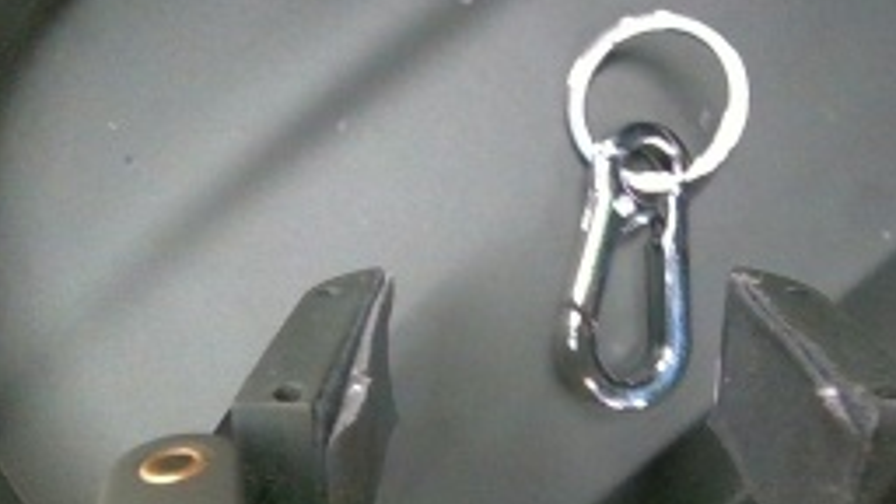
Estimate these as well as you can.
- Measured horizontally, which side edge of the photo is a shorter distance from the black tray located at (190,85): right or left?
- Left
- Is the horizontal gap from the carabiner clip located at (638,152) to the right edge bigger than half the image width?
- No
